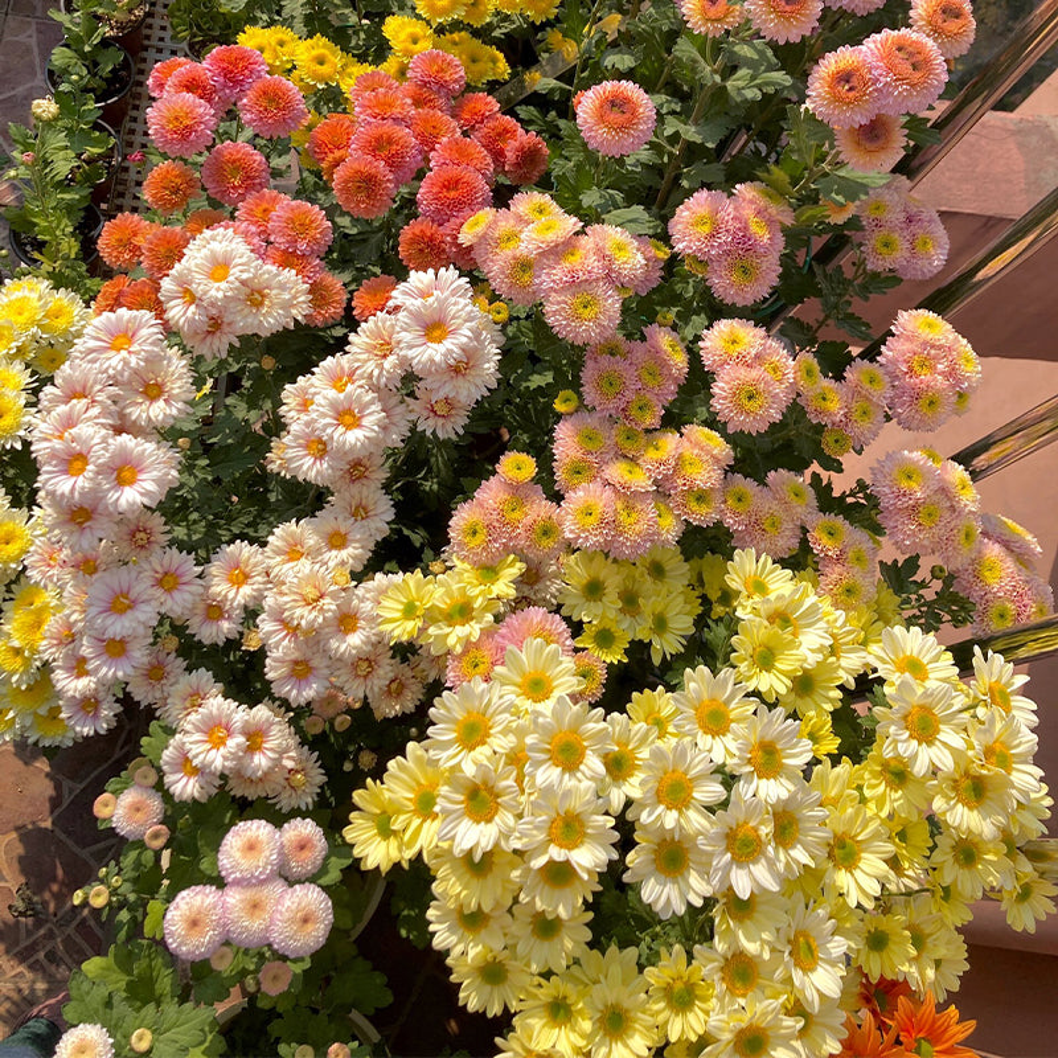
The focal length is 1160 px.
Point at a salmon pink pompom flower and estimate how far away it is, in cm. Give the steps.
Location: (906, 69)
Edges: (885, 29), (926, 107)
Apparent size = √((926 - 885)² + (107 - 29)²) = 88 px
True size ≈ 5.5 cm
Distance from the camera = focal length × true size / apparent size = 1160 × 5.5 / 88 = 72.5 cm
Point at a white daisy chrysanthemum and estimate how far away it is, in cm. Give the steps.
Location: (742, 848)
Edges: (735, 788), (746, 897)
Apparent size = √((746 - 735)² + (897 - 788)²) = 110 px
True size ≈ 5.7 cm
Distance from the camera = focal length × true size / apparent size = 1160 × 5.7 / 110 = 60.1 cm
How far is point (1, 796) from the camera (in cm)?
101.4
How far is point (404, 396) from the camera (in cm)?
75.2
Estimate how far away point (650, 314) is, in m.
0.837
